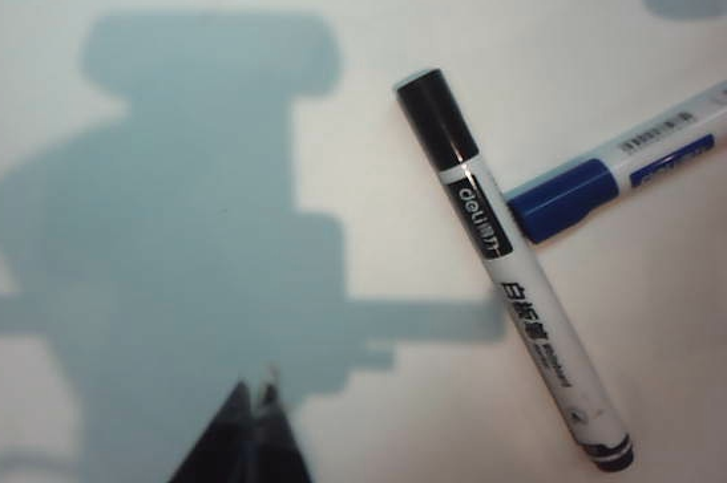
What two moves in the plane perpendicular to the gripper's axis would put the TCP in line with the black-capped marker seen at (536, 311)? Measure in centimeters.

7.9 cm right, 5.4 cm down

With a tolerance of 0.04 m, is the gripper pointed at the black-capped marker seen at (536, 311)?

No

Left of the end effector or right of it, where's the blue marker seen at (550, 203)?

Right

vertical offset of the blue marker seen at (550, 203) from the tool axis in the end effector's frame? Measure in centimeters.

2.4 cm down

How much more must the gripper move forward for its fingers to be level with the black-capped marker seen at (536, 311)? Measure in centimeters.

8.2 cm

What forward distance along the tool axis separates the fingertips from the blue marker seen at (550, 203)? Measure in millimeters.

98 mm

